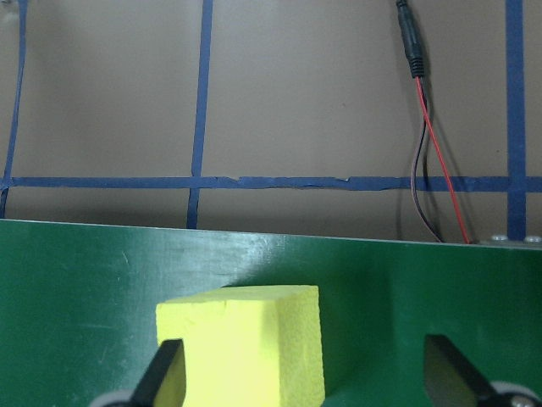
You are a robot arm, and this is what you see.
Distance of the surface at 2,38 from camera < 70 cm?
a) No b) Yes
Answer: b
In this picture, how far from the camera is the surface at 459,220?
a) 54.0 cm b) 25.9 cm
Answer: b
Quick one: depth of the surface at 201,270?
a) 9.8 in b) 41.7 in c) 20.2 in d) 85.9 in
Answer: a
